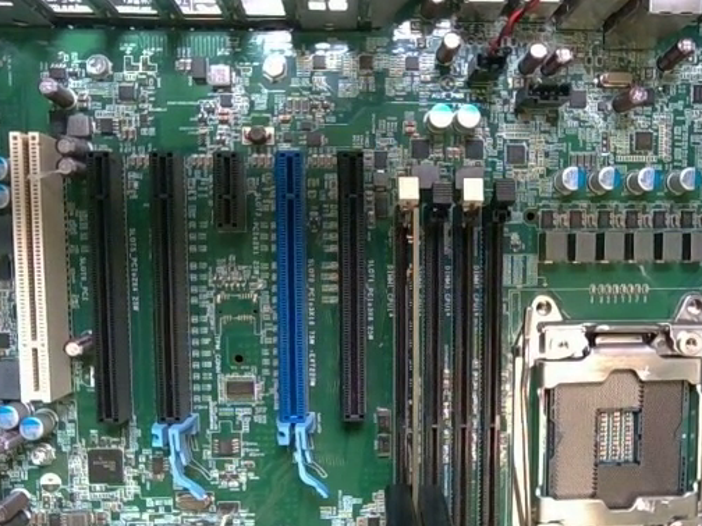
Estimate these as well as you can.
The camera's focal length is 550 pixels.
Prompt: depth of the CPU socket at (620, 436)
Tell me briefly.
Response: I'd estimate 19.1 cm.

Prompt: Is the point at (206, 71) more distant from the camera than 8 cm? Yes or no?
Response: Yes.

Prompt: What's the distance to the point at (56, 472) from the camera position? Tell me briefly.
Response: Roughly 19.2 cm.

